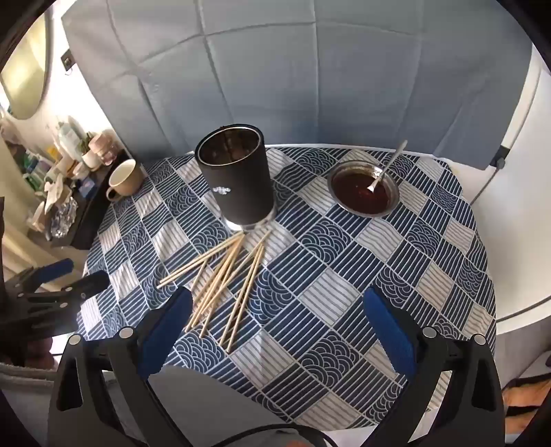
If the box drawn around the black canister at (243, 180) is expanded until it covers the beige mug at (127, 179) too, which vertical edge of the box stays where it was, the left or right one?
Right
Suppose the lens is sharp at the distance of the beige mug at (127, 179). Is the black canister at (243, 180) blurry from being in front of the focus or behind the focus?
In front of the focus
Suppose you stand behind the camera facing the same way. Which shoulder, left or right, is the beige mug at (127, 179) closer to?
Left
